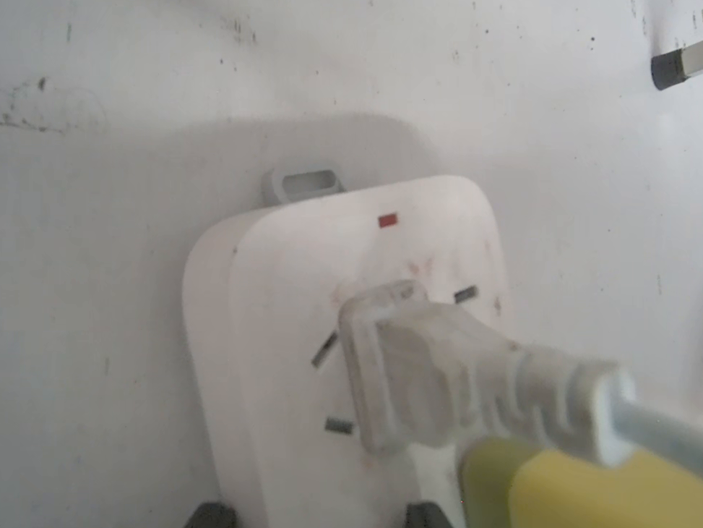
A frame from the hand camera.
Operator: Give the depth of the point at [313, 166] relative to the camera. I need it in inches.
Robot: 5.0 inches
Operator: Which has the lower depth value, the point at [52, 228] or the point at [222, 129]?
Robot: The point at [52, 228]
Operator: I need the depth offset of the point at [599, 318] relative to the point at [390, 14], please. I need it in inches.
Robot: 3.3 inches
